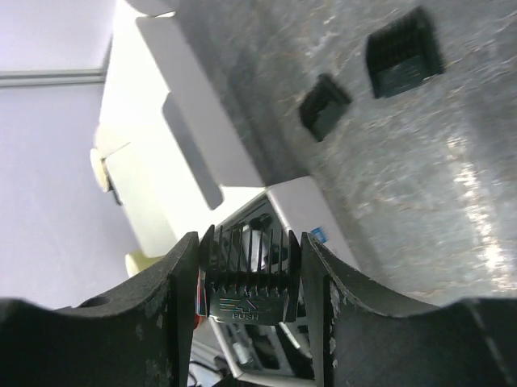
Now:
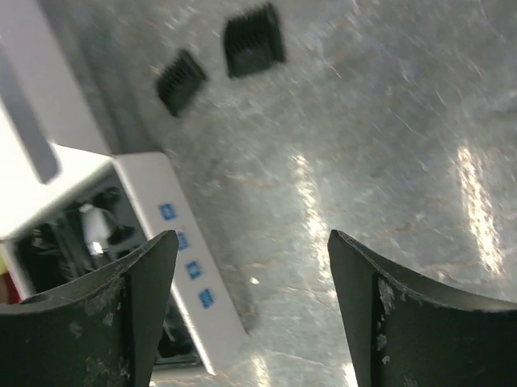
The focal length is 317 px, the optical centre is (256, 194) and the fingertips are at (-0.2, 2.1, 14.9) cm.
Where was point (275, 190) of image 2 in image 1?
[436, 214]
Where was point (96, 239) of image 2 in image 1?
[254, 257]
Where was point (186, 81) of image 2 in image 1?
[328, 106]
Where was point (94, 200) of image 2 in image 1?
[252, 223]
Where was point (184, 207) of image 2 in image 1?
[333, 229]
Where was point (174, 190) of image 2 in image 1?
[322, 213]
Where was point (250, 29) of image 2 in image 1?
[396, 41]
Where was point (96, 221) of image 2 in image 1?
[254, 241]
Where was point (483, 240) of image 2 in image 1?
out of view
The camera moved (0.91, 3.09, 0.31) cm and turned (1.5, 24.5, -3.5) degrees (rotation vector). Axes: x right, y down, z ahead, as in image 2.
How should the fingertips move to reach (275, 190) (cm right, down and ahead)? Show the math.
Match in image 1: (436, 214)
Lens distortion: small
Without the rotation = (436, 214) rotated by (-1.5, -24.5, 3.5) degrees = (283, 225)
Disparity in y = 225 - 190 = 35 px
Pixels from centre = 225 - 194 = 31 px
Depth = (focal length * move down - pixels from centre * move ahead) / disparity = (317 * 3.09 - 31 * 0.31) / 35 = (979.53 - 9.61) / 35 = 969.92 / 35 = 27.7 cm
Right of the camera = (x - centre x) * depth / focal length = (275 - 256) * 27.7 / 317 = 1.7 cm
Down from the camera = (y - centre y) * depth / focal length = (190 - 194) * 27.7 / 317 = -0.3 cm
From the fingertips = (right, down, depth) - fingertips = (1.7, -0.3, 27.7) - (-0.2, 2.1, 14.9) = (1.9, -2.4, 12.8) cm
Is that point where the fingertips would close? no
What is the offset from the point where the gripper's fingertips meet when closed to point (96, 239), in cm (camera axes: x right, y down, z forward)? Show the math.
Match in image 1: (254, 257)
Lens distortion: small
Without the rotation = (254, 257) rotated by (-1.5, -24.5, 3.5) degrees = (104, 268)
Disparity in y = 268 - 239 = 29 px
Pixels from centre = 268 - 194 = 74 px
Depth = (focal length * move down - pixels from centre * move ahead) / disparity = (317 * 3.09 - 74 * 0.31) / 29 = (979.53 - 22.94) / 29 = 956.59 / 29 = 33.0 cm
Right of the camera: about -16.9 cm
Down from the camera: about 4.8 cm
From the fingertips = (right, down, depth) - fingertips = (-16.9, 4.8, 33.0) - (-0.2, 2.1, 14.9) = (-16.7, 2.7, 18.1) cm
Is that point where the fingertips would close? no
